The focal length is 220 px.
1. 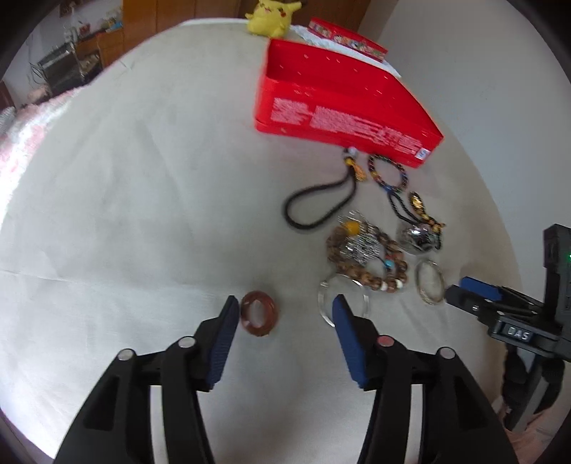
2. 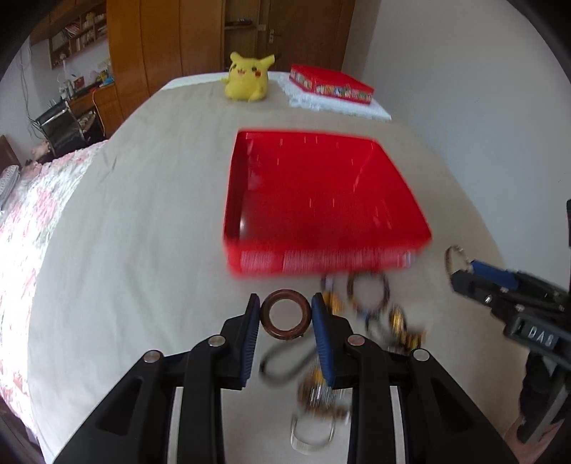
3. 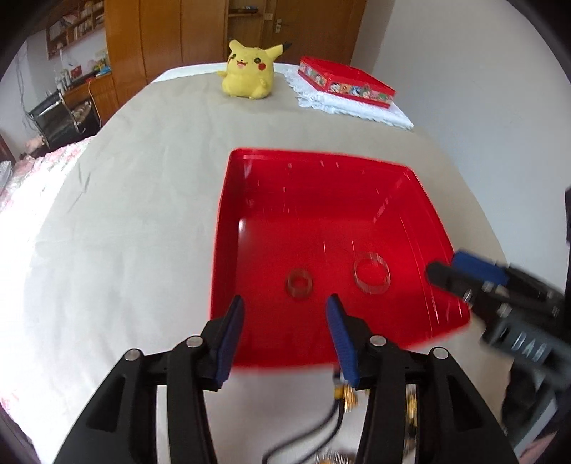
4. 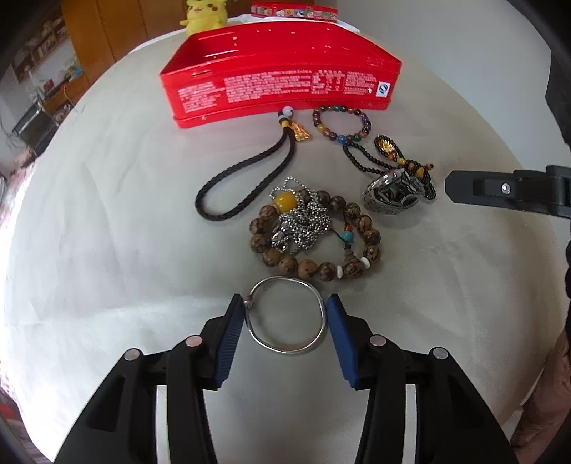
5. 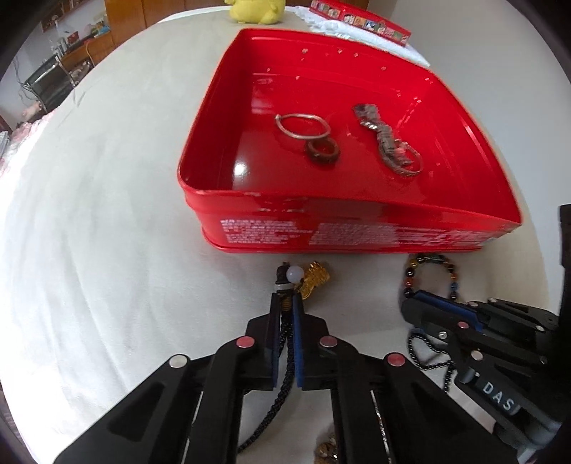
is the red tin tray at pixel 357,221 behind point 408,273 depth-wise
nope

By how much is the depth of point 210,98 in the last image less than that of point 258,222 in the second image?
8.1 in

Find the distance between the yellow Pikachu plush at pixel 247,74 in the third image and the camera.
approx. 15.2 in

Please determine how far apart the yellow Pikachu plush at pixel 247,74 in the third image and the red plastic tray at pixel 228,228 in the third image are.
approx. 16.1 in

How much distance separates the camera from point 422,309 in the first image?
approx. 7.0 in

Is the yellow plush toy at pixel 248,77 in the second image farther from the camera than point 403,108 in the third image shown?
nope

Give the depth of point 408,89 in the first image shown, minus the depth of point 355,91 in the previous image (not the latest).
13.4 in

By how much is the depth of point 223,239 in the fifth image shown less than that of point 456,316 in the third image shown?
2.7 in

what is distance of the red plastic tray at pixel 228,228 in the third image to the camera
approx. 8.4 in

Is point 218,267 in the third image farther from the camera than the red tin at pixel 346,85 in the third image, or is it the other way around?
the red tin at pixel 346,85 in the third image

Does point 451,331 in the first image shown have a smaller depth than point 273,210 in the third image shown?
yep

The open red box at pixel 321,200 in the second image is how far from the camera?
approx. 13.4 in

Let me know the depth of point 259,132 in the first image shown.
approx. 8.8 in

